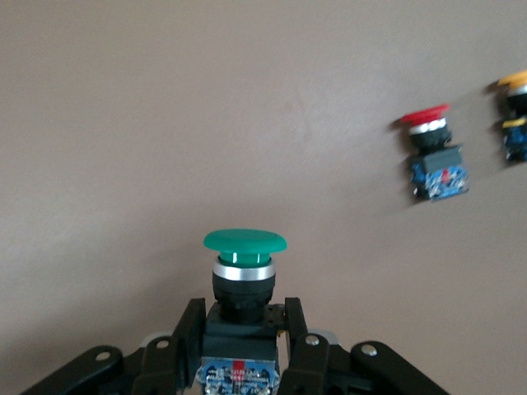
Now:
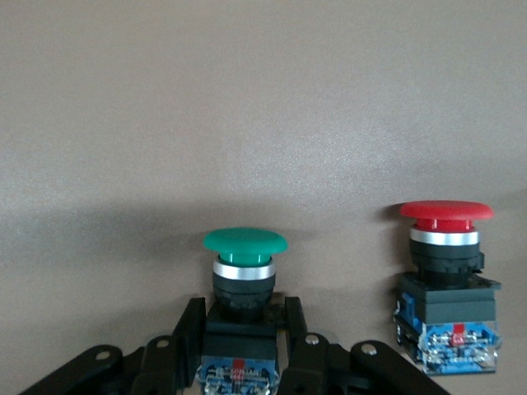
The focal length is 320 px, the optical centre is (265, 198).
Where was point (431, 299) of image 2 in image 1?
[428, 160]
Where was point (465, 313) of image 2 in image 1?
[447, 163]
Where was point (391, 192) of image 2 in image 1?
[393, 112]
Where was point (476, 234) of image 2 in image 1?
[444, 119]
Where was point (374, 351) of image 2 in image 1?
on the gripper
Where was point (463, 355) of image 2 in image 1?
[450, 185]
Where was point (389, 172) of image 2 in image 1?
[389, 100]
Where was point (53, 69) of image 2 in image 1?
[188, 88]
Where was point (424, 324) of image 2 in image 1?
[427, 174]
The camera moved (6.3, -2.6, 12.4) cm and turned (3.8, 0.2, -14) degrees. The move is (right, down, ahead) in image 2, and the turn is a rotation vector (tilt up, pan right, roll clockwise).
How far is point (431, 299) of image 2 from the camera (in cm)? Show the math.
Same point in image 1: (428, 160)
Lens distortion: small
With the camera's turn undone = (428, 160) rotated by (-3.8, -0.2, 14) degrees = (428, 221)
Disparity in y = 221 - 299 = -78 px
Pixels from centre = 221 - 198 = 23 px
Depth = (focal length * move down - pixels from centre * move ahead) / disparity = (320 * (-2.6) - 23 * 12.4) / (-78) = (-832 - 285.2) / (-78) = -1117.2 / (-78) = 14.3 cm
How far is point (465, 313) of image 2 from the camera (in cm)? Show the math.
Same point in image 1: (447, 163)
Lens distortion: small
With the camera's turn undone = (447, 163) rotated by (-3.8, -0.2, 14) degrees = (446, 229)
Disparity in y = 229 - 313 = -84 px
Pixels from centre = 229 - 198 = 31 px
Depth = (focal length * move down - pixels from centre * move ahead) / disparity = (320 * (-2.6) - 31 * 12.4) / (-84) = (-832 - 384.4) / (-84) = -1216.4 / (-84) = 14.5 cm
